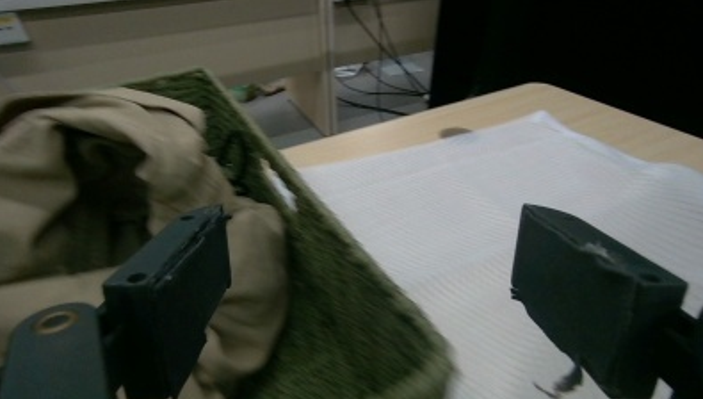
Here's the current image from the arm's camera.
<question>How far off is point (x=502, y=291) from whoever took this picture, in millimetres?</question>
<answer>306 mm</answer>
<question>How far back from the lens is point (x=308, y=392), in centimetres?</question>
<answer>23.6 cm</answer>
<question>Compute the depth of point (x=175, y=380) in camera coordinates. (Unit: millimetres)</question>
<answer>71 mm</answer>
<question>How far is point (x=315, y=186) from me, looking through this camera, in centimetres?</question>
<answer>41.8 cm</answer>
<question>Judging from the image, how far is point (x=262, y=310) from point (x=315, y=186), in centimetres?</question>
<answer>20.5 cm</answer>
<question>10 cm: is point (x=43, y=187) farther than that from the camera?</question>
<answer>Yes</answer>
